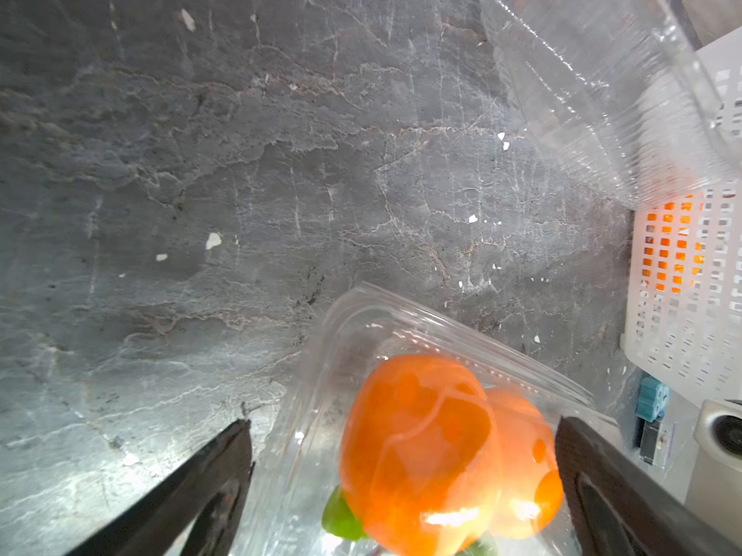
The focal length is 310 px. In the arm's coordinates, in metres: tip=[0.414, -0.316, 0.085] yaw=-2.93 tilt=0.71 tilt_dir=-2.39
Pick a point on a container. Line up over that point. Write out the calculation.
Container: at (332, 363)
Spot straight below the gripper: (323, 364)
Error right in the picture ~ 0.004 m
Error up in the picture ~ -0.001 m
Picture right, in the arm's axes = (cos(yaw), sin(yaw)) = (cos(-2.93), sin(-2.93)) = (-0.978, -0.210)
Picture up, in the arm's axes = (-sin(yaw), cos(yaw)) = (0.210, -0.978)
Move = error right * picture right + error up * picture up = 0.004 * (-0.978, -0.210) + (-0.001) * (0.210, -0.978) = (-0.004, 0.000) m
Goal = tip + move = (0.414, -0.316) + (-0.004, 0.000) = (0.410, -0.316) m
Length of the move = sqrt((-0.004)**2 + 0.000**2) = 0.004 m
Lined up to begin with (within 0.02 m)? 0.004 < 0.02, so yes
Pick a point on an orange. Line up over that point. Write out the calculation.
Orange: at (431, 508)
Spot straight below the gripper: (323, 364)
Error right in the picture ~ 0.009 m
Error up in the picture ~ -0.024 m
Picture right, in the arm's axes = (cos(yaw), sin(yaw)) = (cos(-2.93), sin(-2.93)) = (-0.978, -0.210)
Picture up, in the arm's axes = (-sin(yaw), cos(yaw)) = (0.210, -0.978)
Move = error right * picture right + error up * picture up = 0.009 * (-0.978, -0.210) + (-0.024) * (0.210, -0.978) = (-0.014, 0.022) m
Goal = tip + move = (0.414, -0.316) + (-0.014, 0.022) = (0.400, -0.294) m
Length of the move = sqrt((-0.014)**2 + 0.022**2) = 0.026 m
Lined up to begin with (within 0.02 m)? 0.026 >= 0.02, so no
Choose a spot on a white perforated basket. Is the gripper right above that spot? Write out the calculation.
White perforated basket: at (719, 255)
Spot straight below the gripper: (323, 364)
Error right in the picture ~ 0.302 m
Error up in the picture ~ 0.036 m
Picture right, in the arm's axes = (cos(yaw), sin(yaw)) = (cos(-2.93), sin(-2.93)) = (-0.978, -0.210)
Picture up, in the arm's axes = (-sin(yaw), cos(yaw)) = (0.210, -0.978)
Move = error right * picture right + error up * picture up = 0.302 * (-0.978, -0.210) + 0.036 * (0.210, -0.978) = (-0.288, -0.099) m
Goal = tip + move = (0.414, -0.316) + (-0.288, -0.099) = (0.126, -0.415) m
Length of the move = sqrt((-0.288)**2 + (-0.099)**2) = 0.305 m
Lined up (within 0.02 m)? 0.305 >= 0.02, so no
